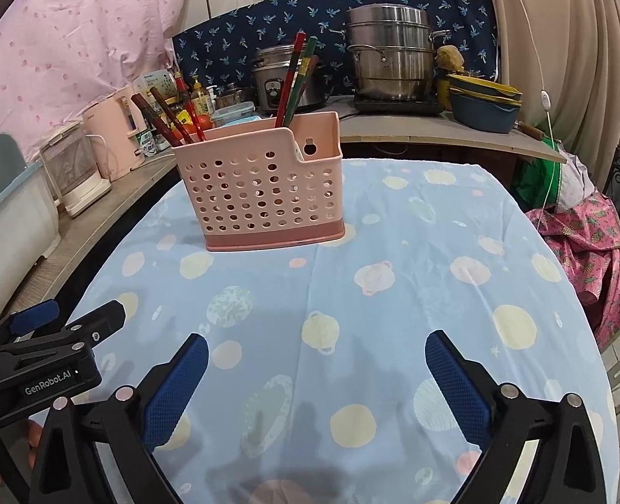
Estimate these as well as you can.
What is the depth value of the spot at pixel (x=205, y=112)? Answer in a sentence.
In camera coordinates, the spot at pixel (x=205, y=112) has a depth of 94.8 centimeters.
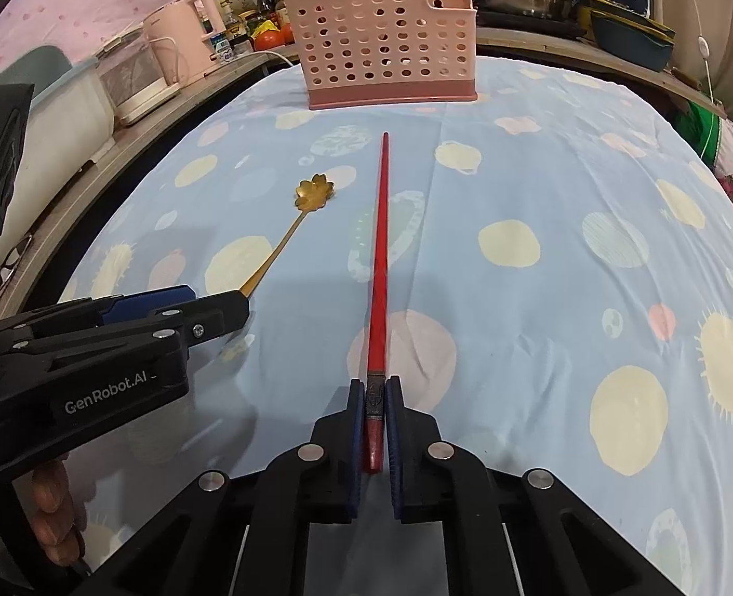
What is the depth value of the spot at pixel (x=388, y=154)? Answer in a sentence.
In camera coordinates, the spot at pixel (x=388, y=154) has a depth of 22.2 centimeters.
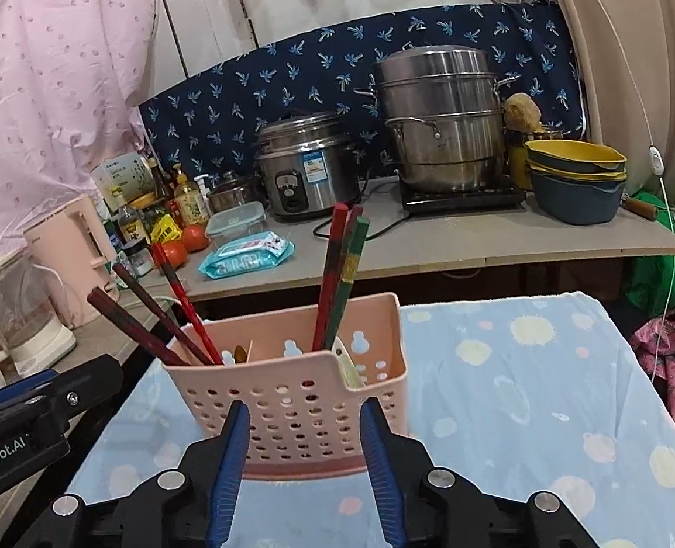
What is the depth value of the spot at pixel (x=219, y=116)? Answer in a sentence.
In camera coordinates, the spot at pixel (x=219, y=116) has a depth of 109.3 centimeters.
